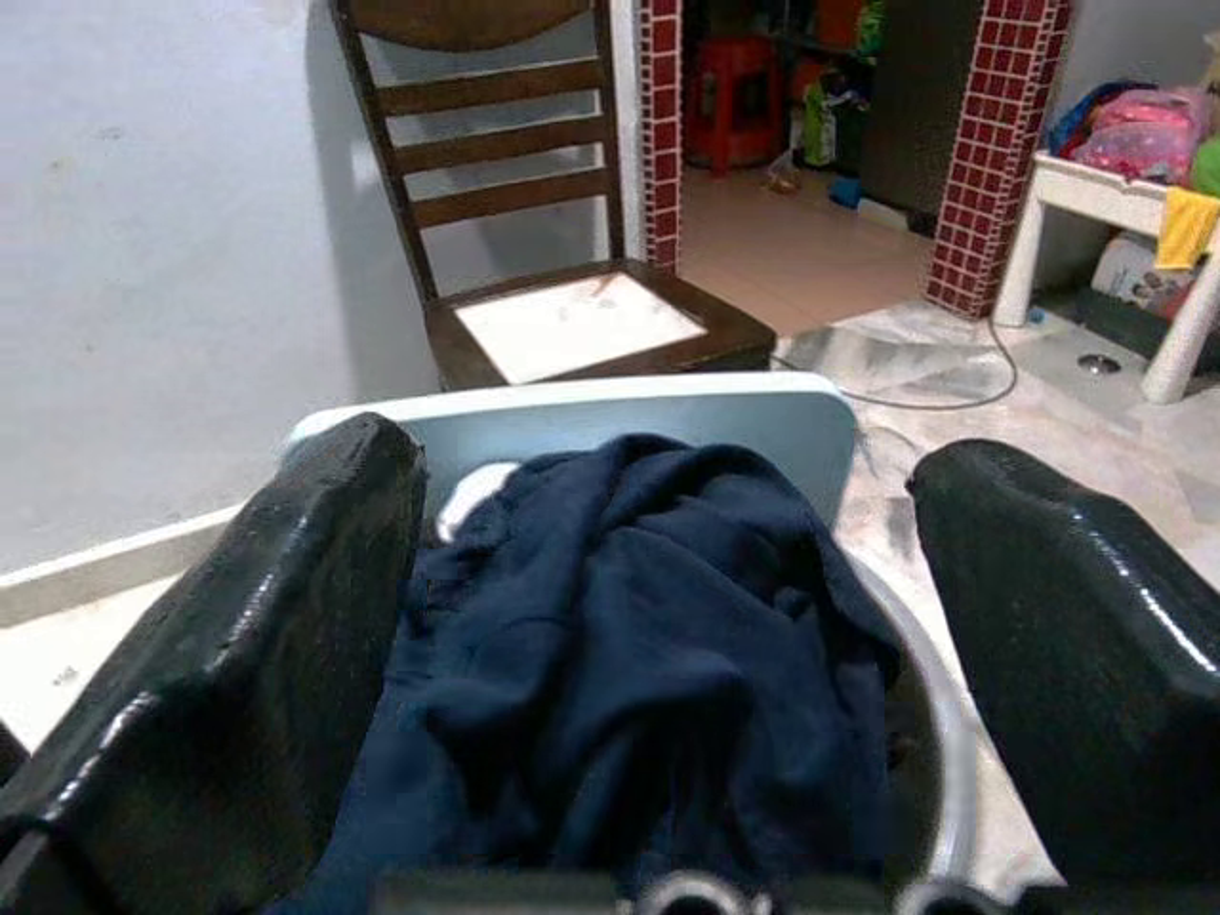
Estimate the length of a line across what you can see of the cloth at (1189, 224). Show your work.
Real size ≈ 14.4 cm
Edges: (1181, 269), (1195, 192)
Size in the image = sqrt((1195 - 1181)^2 + (269 - 192)^2) = 78 px
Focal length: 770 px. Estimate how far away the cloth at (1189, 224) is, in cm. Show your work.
Depth = focal length * real size / size in the image = 770 * 14.4 / 78 = 142.2 cm
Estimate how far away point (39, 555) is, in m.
1.263
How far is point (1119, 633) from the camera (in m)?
0.066
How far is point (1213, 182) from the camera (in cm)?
146.0
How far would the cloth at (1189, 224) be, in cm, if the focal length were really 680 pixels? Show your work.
Depth = focal length * real size / size in the image = 680 * 14.4 / 78 = 125.5 cm
